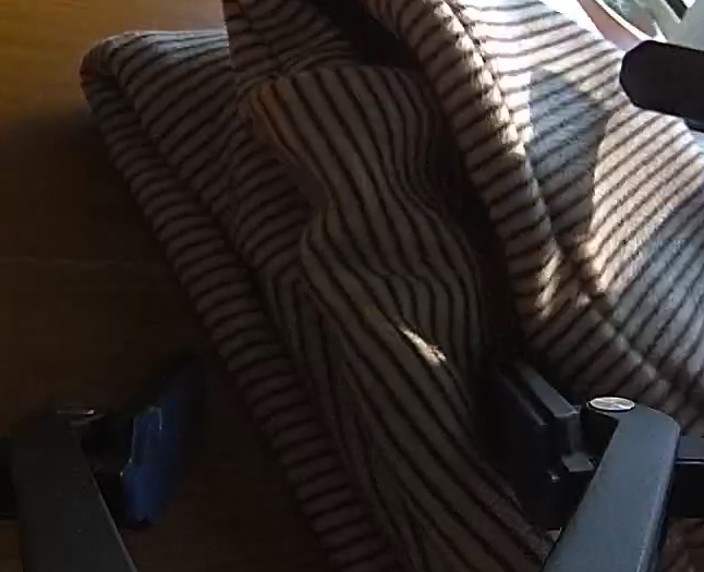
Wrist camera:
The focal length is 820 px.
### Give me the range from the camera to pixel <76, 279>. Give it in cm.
17.7 centimetres.

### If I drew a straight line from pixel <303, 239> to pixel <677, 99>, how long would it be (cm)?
9.2 centimetres.

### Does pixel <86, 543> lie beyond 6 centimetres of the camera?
Yes.

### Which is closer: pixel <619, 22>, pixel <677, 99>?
Pixel <677, 99>.

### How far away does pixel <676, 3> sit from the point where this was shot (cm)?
220.7 centimetres.

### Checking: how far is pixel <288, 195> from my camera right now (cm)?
16.0 centimetres.

